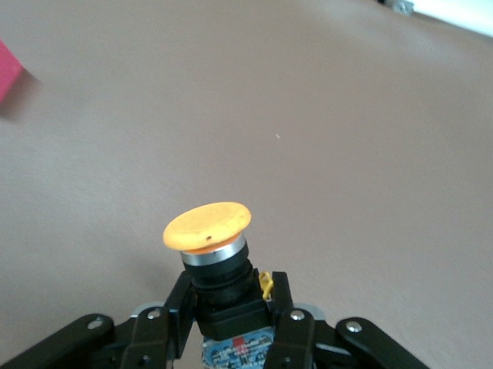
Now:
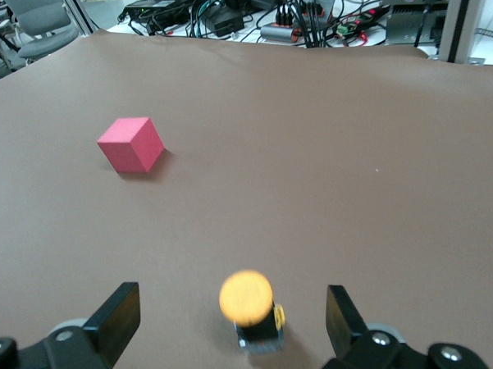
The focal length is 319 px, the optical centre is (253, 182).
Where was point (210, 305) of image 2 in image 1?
[76, 291]
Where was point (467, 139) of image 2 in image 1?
[372, 110]
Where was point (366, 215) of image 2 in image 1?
[256, 192]
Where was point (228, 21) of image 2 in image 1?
out of view
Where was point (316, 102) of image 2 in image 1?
[225, 26]
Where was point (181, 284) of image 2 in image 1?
[42, 265]
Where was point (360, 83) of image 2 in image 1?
[281, 8]
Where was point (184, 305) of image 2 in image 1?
[45, 291]
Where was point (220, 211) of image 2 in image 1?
[93, 171]
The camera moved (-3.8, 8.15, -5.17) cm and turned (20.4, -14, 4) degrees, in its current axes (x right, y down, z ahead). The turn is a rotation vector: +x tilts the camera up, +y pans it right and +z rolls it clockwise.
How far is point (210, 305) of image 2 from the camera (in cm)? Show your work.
Match in image 1: (76, 291)
Lens distortion: small
Without the rotation = (76, 291) rotated by (-20.4, 14, -4) degrees = (155, 433)
Shift in y = 433 − 305 = 128 px
Pixels from centre = 433 − 182 = 251 px
Depth = (focal length × move down − pixels from centre × move ahead) / shift = (319 × 8.15 − 251 × (-5.17)) / 128 = (2599.85 − (-1297.67)) / 128 = 3897.52 / 128 = 30.4 cm
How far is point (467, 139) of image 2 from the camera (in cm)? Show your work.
Match in image 1: (372, 110)
Lens distortion: small
Without the rotation = (372, 110) rotated by (-20.4, 14, -4) degrees = (466, 212)
Shift in y = 212 − 139 = 73 px
Pixels from centre = 212 − 182 = 30 px
Depth = (focal length × move down − pixels from centre × move ahead) / shift = (319 × 8.15 − 30 × (-5.17)) / 73 = (2599.85 − (-155.1)) / 73 = 2754.95 / 73 = 37.7 cm
